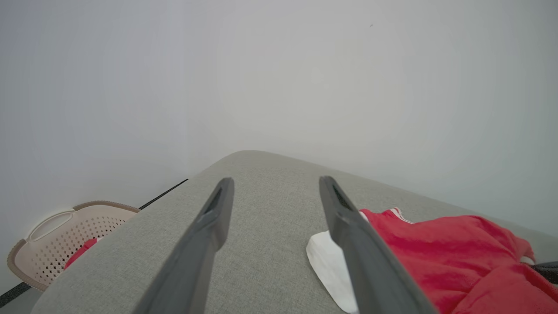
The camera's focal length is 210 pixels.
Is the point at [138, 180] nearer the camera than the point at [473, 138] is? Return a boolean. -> False
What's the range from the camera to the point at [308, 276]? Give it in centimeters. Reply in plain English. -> 25.1 cm from the camera.
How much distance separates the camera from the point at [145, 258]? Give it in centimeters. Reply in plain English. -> 25.6 cm or so.
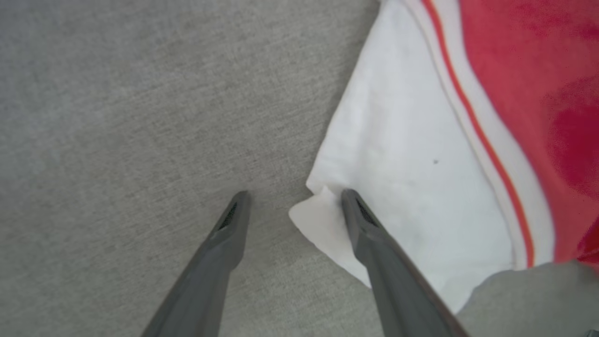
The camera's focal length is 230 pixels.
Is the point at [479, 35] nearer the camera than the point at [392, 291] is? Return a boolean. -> False
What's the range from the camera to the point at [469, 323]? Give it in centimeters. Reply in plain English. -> 12.3 cm from the camera.
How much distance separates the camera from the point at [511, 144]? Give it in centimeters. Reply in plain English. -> 11.0 cm or so.
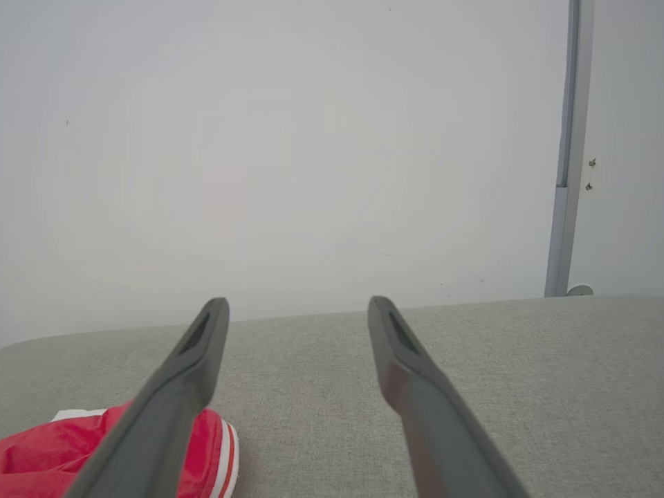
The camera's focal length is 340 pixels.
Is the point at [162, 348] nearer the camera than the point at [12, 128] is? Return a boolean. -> True
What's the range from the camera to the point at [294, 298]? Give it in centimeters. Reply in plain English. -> 63.4 cm from the camera.
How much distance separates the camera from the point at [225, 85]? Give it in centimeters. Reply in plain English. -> 50.0 cm or so.
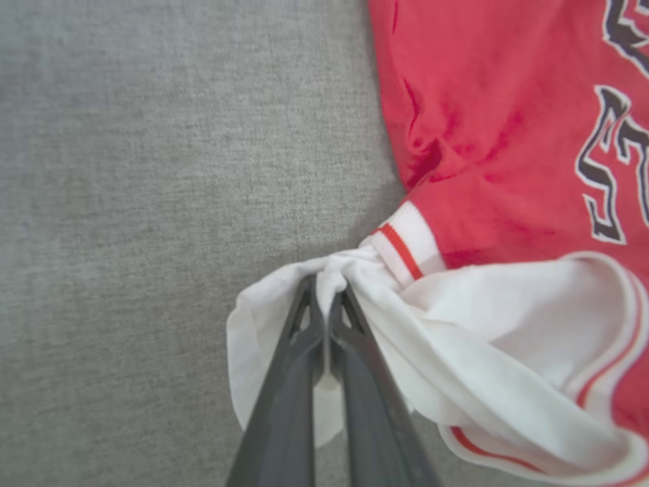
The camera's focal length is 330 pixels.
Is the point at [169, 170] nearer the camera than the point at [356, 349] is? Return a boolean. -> False
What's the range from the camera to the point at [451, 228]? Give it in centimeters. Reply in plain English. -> 11.2 cm from the camera.
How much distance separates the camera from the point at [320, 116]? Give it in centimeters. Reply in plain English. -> 10.7 cm or so.
